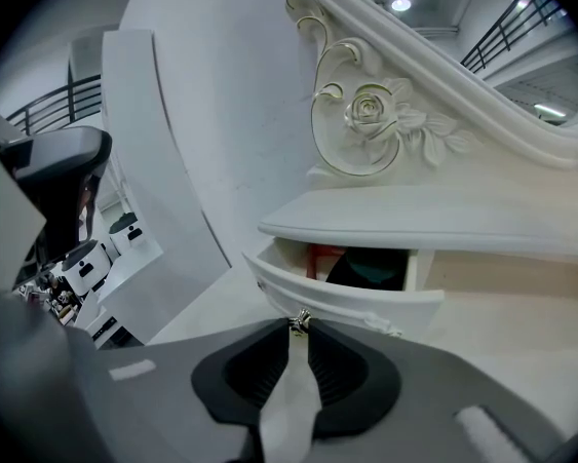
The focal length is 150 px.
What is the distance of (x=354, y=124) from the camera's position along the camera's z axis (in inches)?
6.25

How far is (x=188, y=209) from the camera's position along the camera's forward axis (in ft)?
2.14

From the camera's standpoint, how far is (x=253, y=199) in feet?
1.48

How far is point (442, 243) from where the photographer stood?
73 millimetres

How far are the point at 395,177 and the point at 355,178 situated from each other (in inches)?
2.15

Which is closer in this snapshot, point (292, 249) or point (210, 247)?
point (292, 249)

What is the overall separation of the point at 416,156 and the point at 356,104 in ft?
0.31

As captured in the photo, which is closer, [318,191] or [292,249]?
[292,249]

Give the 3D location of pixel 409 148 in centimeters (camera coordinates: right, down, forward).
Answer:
(14.3, -10.5, 14.7)

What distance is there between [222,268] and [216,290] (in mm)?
623

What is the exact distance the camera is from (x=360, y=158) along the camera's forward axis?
0.19 m

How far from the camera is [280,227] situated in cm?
15.7

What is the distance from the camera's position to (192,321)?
0.618ft

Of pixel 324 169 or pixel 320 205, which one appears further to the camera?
pixel 324 169

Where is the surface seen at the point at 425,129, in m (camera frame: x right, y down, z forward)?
(0.155, -0.123, 0.125)

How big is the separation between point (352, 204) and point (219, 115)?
0.45 m

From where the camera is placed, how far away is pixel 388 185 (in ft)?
0.60

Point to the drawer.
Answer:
[345,298]
